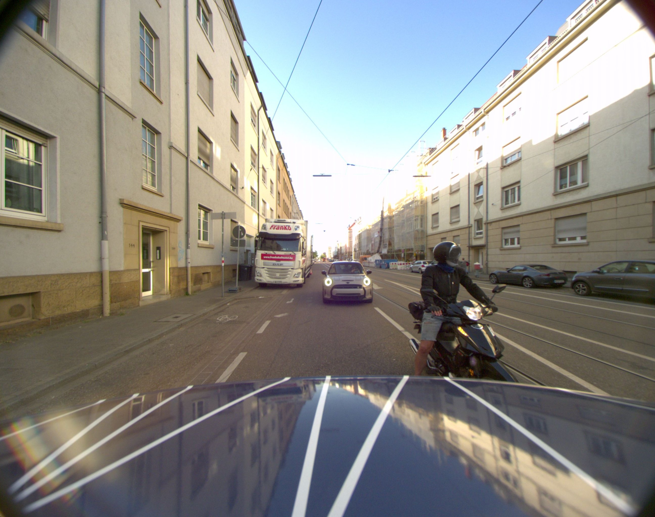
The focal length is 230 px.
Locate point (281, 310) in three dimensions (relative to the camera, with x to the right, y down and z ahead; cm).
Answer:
(-155, 161, 753)

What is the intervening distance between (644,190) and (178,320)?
62.9ft

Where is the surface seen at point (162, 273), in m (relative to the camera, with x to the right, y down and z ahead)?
(-5.67, 0.43, 7.83)

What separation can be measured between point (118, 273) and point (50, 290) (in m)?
1.61

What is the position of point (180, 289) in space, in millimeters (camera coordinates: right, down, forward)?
(-5619, 1080, 8691)

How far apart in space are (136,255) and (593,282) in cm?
1626

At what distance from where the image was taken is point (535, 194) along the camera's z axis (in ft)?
51.4

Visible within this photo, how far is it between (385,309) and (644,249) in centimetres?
1297

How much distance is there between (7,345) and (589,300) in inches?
666

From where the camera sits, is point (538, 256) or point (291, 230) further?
point (538, 256)

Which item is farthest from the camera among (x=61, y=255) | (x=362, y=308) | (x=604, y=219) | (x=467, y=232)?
(x=467, y=232)

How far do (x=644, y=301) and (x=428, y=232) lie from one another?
23.8m

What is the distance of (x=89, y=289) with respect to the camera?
5.24 meters

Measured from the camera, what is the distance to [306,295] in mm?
10604

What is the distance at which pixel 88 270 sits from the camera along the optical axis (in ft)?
17.3

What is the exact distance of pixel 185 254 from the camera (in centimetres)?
896

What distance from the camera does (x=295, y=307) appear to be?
8.08 meters

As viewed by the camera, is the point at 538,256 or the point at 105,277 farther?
the point at 538,256

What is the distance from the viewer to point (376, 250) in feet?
168

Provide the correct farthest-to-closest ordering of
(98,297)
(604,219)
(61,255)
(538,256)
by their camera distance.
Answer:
(538,256) > (604,219) > (98,297) > (61,255)

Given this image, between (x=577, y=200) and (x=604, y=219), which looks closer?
(x=604, y=219)

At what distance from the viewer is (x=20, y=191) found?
4485 millimetres

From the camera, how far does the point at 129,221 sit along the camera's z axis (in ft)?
20.9
